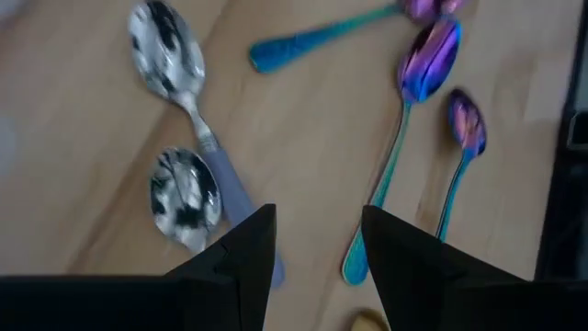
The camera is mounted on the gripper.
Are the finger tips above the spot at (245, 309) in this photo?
yes
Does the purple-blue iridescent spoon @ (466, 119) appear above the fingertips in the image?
yes
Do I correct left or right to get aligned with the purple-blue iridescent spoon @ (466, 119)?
right
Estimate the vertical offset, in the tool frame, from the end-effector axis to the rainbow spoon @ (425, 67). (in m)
0.051 up
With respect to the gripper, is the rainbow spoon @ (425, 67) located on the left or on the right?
right
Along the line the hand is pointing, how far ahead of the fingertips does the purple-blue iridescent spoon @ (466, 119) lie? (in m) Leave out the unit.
0.137
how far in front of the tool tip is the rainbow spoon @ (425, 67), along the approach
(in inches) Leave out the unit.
5.1
